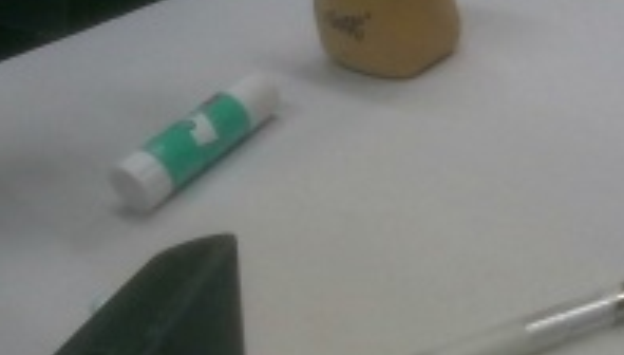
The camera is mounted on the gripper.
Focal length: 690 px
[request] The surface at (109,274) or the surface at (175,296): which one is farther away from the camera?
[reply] The surface at (109,274).
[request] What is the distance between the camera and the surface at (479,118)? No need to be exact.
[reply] 340 mm.
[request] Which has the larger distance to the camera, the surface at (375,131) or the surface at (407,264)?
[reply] The surface at (375,131).
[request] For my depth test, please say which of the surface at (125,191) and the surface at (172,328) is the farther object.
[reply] The surface at (125,191).
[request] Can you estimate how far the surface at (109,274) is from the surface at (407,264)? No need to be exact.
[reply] 125 mm.
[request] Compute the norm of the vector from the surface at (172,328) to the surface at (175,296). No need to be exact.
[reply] 6 mm.
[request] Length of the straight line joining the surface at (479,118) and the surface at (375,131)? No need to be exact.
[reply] 53 mm.
